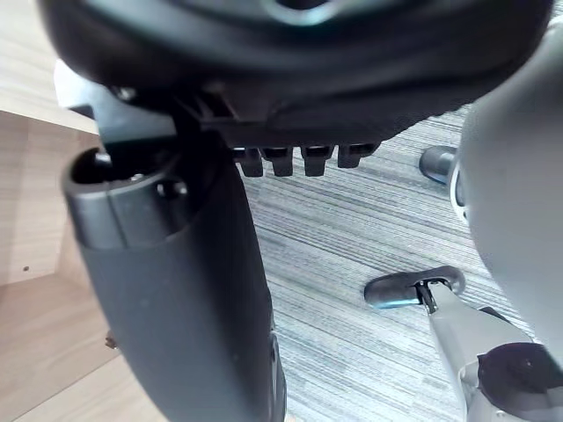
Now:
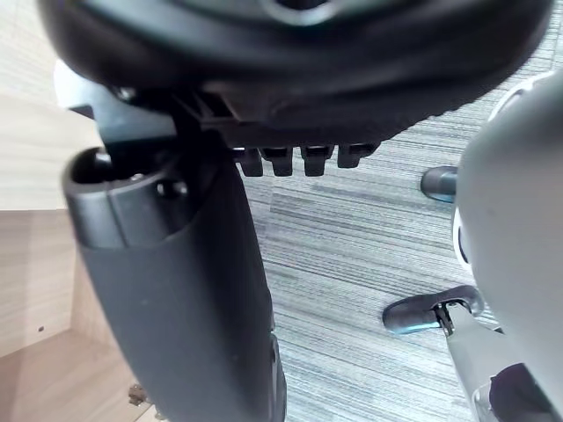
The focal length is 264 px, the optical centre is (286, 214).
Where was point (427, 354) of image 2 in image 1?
[403, 331]
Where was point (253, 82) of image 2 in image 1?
on the gripper
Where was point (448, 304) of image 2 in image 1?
[430, 282]
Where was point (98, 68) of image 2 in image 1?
on the gripper
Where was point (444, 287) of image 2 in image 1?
[428, 266]
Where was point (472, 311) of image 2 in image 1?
[453, 291]
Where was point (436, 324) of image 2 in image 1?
[416, 301]
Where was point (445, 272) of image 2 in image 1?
[431, 252]
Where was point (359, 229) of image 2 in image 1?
[352, 202]
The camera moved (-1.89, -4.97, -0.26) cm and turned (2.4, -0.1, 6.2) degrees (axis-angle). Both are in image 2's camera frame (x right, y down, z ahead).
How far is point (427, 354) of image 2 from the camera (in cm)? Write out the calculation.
Same point in image 1: (403, 331)
Lens distortion: small
Without the rotation = (403, 331) rotated by (-2.4, 0.1, -6.2) degrees = (419, 331)
Parallax in y = 331 - 354 = -23 px
Pixels from centre = 331 - 214 = 117 px
Depth = (focal length * move down - pixels from centre * move ahead) / parallax = (264 * (-4.97) - 117 * (-0.26)) / (-23) = (-1312.08 - (-30.42)) / (-23) = -1281.66 / (-23) = 55.7 cm
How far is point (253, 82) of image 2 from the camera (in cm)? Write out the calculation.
Same point in image 1: it moves with the camera, so can't triangulate
Estimated depth ≈ 4.4 cm
